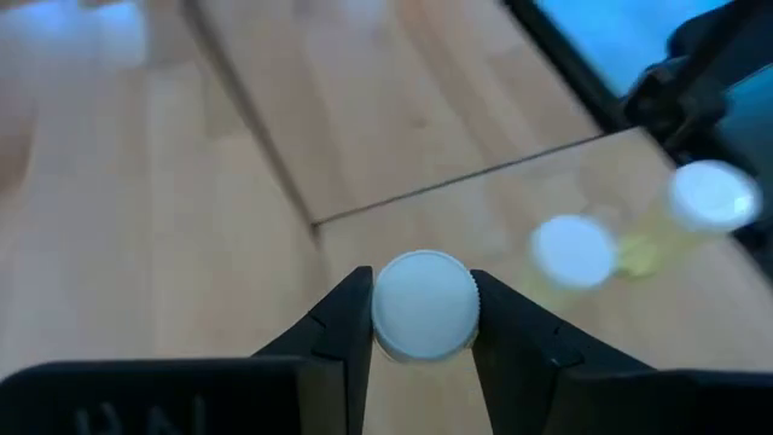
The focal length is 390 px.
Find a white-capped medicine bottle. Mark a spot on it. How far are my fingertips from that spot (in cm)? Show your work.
Where the fingertips would meet: pixel (426, 289), depth ≈ 11.0 cm
White-capped medicine bottle: pixel (425, 306), depth ≈ 9.3 cm
Forward = object depth - fingertip depth = 9.3 - 11.0 = -1.7 cm
Right of the fingertips ≈ -0.2 cm
Down from the fingertips ≈ 0.1 cm
Total distance = √(forward² + right² + down²) = √((-1.7)² + (-0.2)² + 0.1²) = 1.7 cm
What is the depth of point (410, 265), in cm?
9.9
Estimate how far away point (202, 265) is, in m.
0.26
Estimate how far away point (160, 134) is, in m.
0.32
